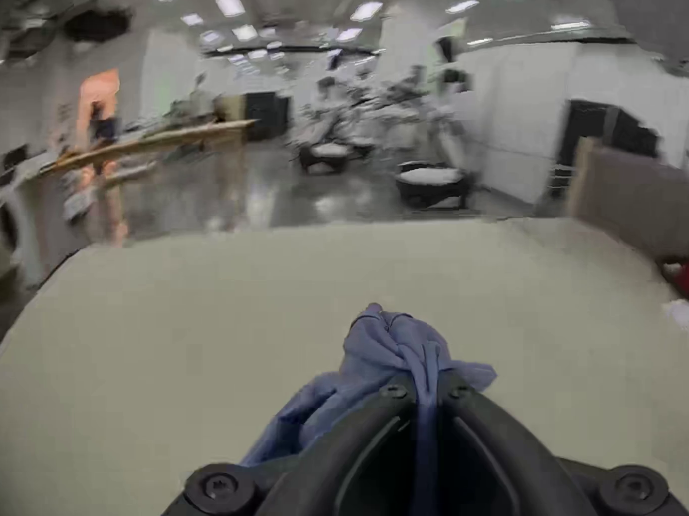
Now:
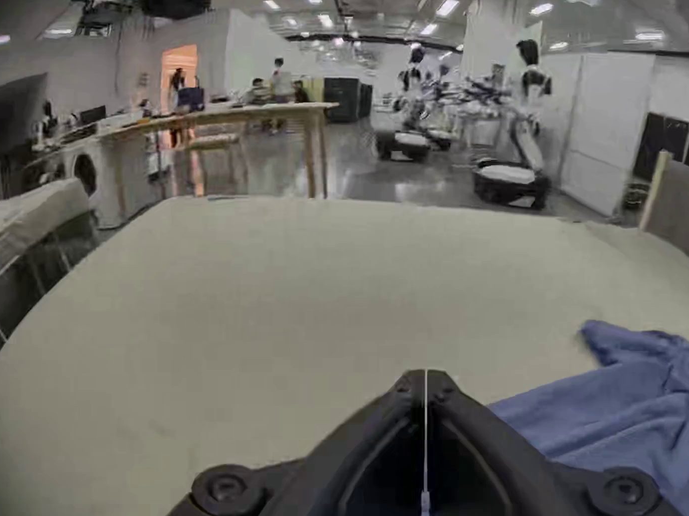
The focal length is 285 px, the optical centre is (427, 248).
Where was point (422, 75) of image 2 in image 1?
[340, 82]
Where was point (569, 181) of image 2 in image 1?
[492, 176]
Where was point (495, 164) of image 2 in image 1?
[418, 167]
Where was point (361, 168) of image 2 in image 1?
[283, 186]
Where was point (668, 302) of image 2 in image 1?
[609, 292]
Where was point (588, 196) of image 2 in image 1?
[511, 189]
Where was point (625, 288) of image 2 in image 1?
[561, 285]
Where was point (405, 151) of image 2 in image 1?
[326, 163]
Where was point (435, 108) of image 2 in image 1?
[355, 115]
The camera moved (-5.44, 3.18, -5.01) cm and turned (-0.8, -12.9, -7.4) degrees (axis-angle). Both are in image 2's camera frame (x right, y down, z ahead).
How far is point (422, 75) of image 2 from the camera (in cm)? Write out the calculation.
Same point in image 1: (340, 82)
Lens distortion: too large to triangulate
Depth by eye ~ 311.5 cm
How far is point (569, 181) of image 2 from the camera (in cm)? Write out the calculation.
Same point in image 1: (492, 176)
Lens distortion: too large to triangulate
Depth by eye ~ 300.2 cm
